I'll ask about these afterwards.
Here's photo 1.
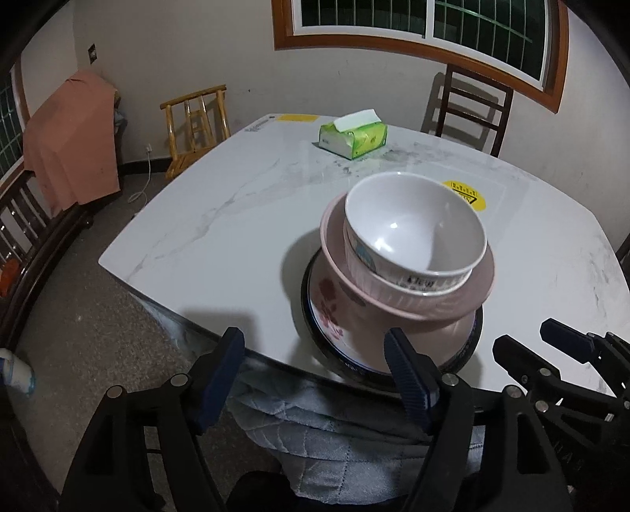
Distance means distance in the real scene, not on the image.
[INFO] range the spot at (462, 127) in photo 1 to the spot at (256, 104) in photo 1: 114 cm.
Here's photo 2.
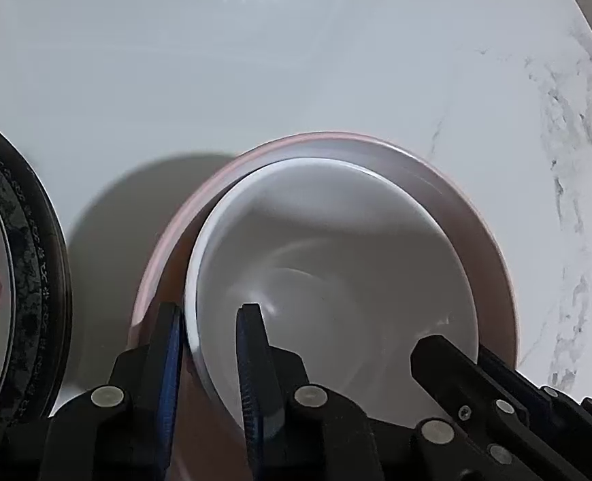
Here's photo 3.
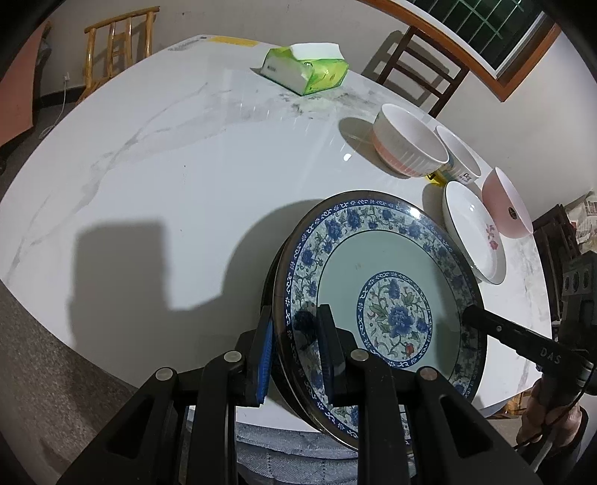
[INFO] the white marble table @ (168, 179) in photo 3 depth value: 18 cm.
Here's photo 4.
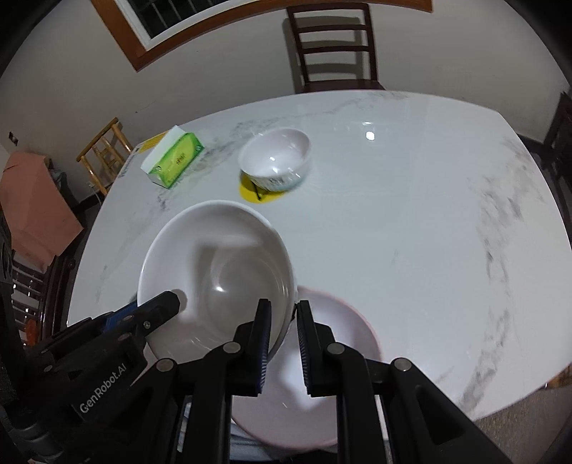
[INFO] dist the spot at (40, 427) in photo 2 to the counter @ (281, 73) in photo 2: 23 cm.
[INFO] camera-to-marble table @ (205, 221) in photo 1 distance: 36 cm.
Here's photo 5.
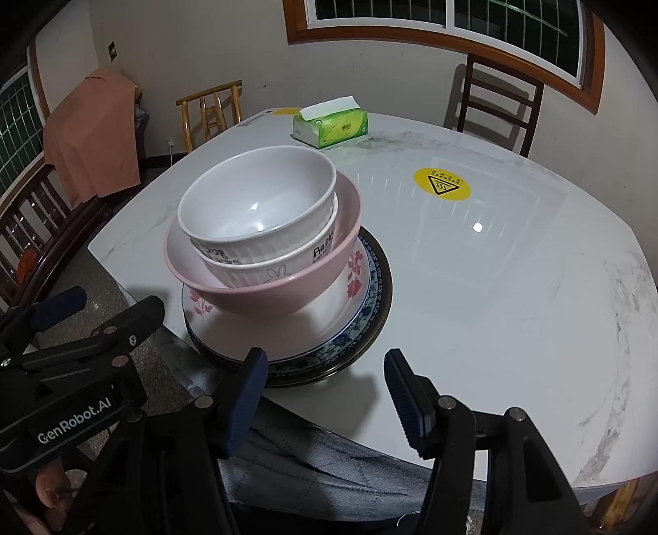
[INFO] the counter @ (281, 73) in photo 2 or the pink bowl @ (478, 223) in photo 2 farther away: The counter.
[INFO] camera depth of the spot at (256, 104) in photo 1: 115 cm.
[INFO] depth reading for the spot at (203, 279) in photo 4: 17 cm.
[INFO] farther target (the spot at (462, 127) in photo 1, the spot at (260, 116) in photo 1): The spot at (260, 116) in photo 1.
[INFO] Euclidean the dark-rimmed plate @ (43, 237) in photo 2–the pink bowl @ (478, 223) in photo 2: 18 cm.
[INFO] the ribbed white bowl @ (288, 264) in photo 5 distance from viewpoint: 15 cm.
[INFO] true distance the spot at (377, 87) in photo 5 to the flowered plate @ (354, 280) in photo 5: 117 cm.
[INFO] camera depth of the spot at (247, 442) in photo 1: 61 cm.
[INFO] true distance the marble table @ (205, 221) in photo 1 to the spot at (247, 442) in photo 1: 69 cm.
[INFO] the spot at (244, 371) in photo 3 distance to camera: 7 cm.
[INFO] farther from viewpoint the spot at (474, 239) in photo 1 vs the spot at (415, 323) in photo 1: The spot at (474, 239) in photo 1.
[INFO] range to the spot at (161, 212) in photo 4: 41 cm.
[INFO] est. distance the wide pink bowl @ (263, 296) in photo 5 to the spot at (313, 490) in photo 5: 16 cm.
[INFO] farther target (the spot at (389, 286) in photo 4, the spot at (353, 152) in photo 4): The spot at (353, 152) in photo 4.
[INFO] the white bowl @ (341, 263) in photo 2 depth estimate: 18 cm.
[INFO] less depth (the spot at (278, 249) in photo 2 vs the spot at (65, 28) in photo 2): The spot at (278, 249) in photo 2.
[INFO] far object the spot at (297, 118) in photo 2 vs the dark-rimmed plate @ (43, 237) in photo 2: The spot at (297, 118) in photo 2.
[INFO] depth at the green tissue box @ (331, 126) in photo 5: 41 cm.
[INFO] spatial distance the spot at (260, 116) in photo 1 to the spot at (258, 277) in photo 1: 131 cm.
